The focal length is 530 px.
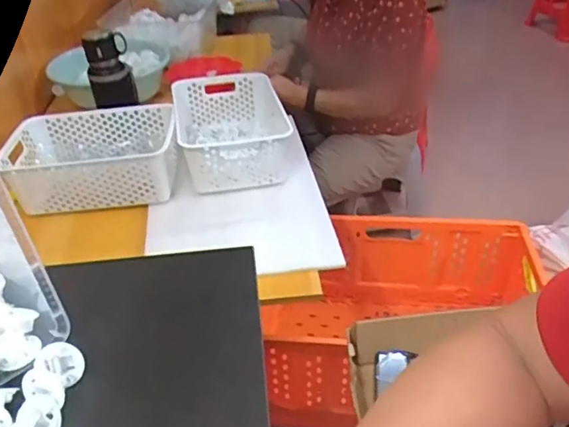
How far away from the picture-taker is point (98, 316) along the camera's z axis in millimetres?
432

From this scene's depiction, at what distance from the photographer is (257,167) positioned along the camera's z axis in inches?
39.64

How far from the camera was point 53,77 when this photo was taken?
1.330 m

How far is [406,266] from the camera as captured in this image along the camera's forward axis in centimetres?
139.0

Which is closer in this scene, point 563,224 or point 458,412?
point 458,412

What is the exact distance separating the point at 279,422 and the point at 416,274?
53.0 cm

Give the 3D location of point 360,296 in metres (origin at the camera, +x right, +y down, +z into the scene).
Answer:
(0.212, 0.229, 1.466)

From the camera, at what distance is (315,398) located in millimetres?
1089

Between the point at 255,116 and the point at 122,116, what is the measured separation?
293 millimetres

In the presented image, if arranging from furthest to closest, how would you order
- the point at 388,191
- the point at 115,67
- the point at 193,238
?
1. the point at 388,191
2. the point at 115,67
3. the point at 193,238

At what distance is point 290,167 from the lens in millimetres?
1010

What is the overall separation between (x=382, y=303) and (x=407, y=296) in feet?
0.241

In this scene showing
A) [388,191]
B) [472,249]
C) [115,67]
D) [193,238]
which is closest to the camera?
[193,238]

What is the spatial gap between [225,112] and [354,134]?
14.44 inches

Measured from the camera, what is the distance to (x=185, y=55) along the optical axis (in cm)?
151.7

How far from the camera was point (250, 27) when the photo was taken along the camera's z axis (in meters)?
2.284

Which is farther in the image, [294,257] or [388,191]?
[388,191]

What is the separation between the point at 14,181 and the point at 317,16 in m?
0.867

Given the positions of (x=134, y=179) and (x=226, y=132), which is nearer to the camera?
(x=134, y=179)

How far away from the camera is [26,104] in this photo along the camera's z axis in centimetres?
134.7

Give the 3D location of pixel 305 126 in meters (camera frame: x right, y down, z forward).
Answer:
(0.056, -0.235, 1.433)

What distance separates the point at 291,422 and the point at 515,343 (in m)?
0.930

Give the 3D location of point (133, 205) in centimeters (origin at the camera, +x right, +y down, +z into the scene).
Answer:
(-28.2, -1.5, 98.1)
